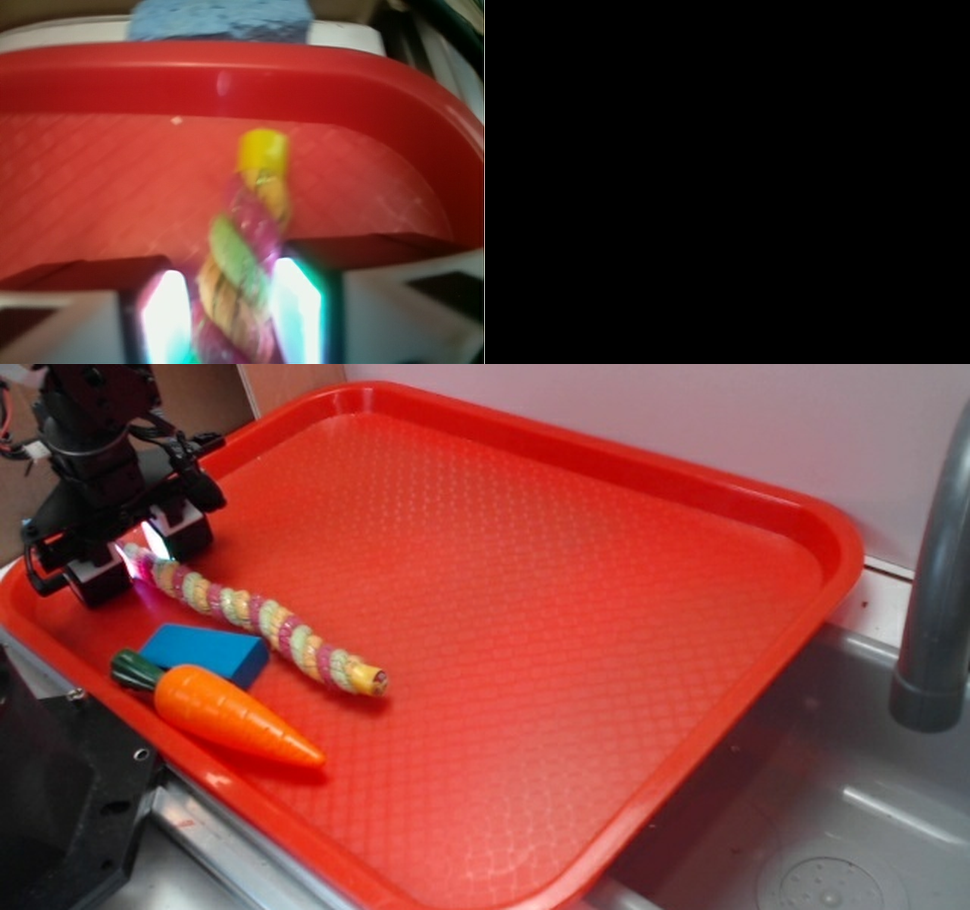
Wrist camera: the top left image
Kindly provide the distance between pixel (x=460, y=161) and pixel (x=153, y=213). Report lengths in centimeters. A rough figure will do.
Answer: 9 cm
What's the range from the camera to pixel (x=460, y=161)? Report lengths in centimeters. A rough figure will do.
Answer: 6 cm
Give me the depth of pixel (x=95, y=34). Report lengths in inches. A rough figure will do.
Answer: 4 in
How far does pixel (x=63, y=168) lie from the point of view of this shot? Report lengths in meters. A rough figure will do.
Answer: 0.08 m
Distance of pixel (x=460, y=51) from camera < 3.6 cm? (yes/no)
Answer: no
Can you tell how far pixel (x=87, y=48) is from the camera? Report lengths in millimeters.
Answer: 75 mm
